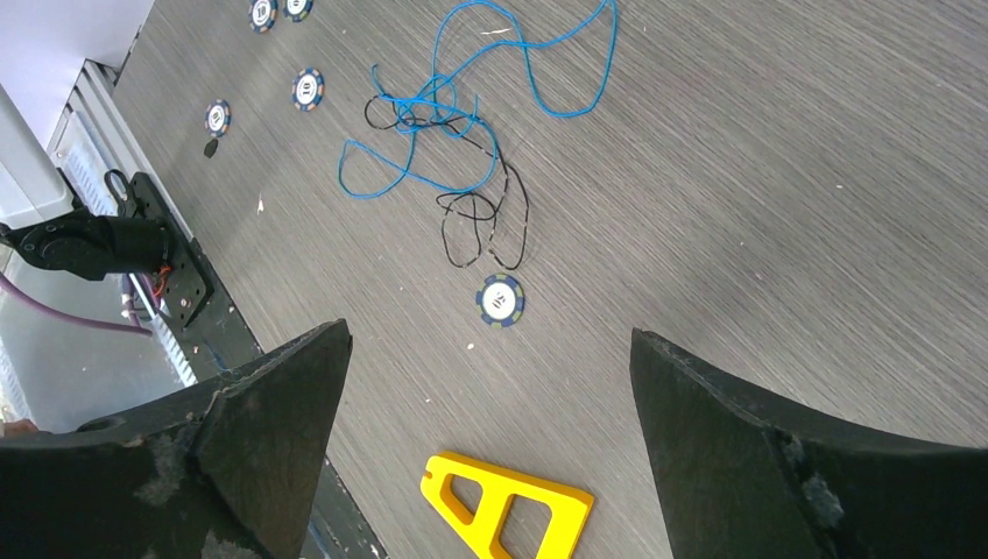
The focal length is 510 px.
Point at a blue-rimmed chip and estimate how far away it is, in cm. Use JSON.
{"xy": [499, 296], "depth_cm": 37.8}
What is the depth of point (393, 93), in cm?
42.8
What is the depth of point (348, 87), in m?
0.452
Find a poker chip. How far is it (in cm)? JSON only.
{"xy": [307, 87], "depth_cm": 47.5}
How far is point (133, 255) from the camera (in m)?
0.530
